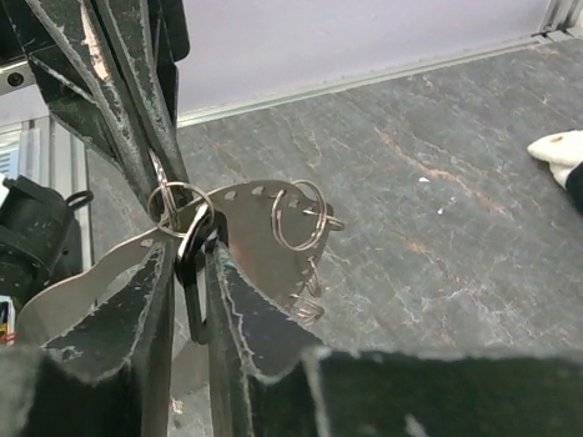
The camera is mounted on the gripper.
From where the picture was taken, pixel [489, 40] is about 88.0 cm away.
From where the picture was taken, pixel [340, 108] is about 72.4 cm away.
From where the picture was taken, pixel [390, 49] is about 82.9 cm away.
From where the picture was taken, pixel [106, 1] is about 14.2 cm away.
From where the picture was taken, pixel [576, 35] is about 83.8 cm away.
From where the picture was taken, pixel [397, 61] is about 85.1 cm away.
